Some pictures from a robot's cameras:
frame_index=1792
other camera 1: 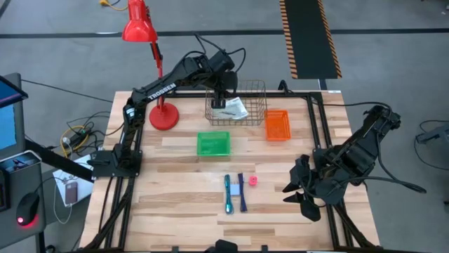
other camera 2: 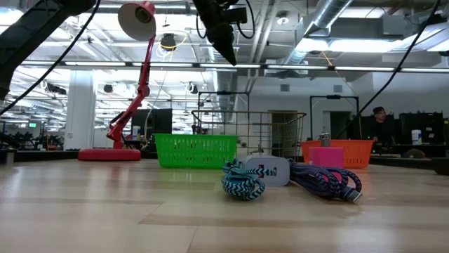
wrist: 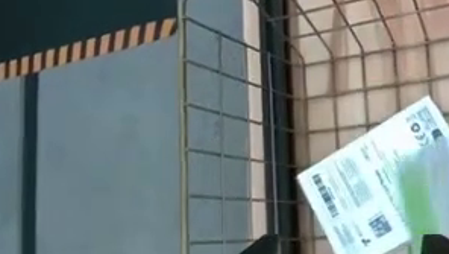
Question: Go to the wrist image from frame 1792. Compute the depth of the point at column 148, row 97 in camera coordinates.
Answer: 62.4 inches.

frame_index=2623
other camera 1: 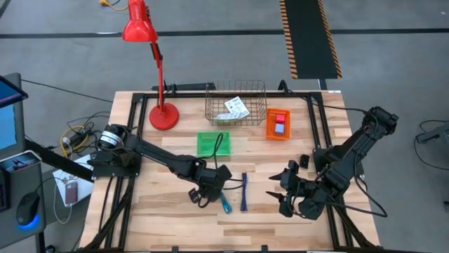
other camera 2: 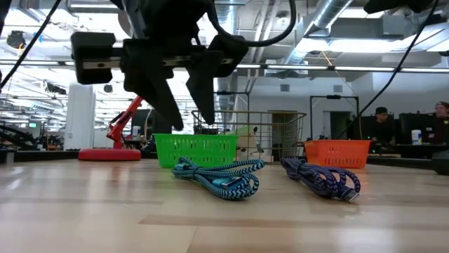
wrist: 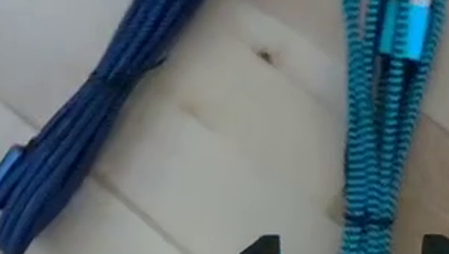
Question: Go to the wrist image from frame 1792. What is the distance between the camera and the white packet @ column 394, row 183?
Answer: 12.9 inches.

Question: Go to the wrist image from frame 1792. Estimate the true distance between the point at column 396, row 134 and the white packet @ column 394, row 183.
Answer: 1.4 inches.

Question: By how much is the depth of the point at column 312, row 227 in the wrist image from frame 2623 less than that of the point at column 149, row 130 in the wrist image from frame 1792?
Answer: 54.9 inches.

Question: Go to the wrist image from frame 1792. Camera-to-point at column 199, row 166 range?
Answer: 56.2 inches.

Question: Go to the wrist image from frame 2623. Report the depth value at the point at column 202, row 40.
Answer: 7.5 inches.

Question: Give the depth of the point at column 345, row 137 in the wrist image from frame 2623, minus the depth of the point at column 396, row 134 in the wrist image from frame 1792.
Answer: -6.7 inches.

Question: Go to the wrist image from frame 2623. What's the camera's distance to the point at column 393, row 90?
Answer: 5.7 inches.

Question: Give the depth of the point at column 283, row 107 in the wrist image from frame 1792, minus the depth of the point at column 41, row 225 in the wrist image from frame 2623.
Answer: 8.2 inches.

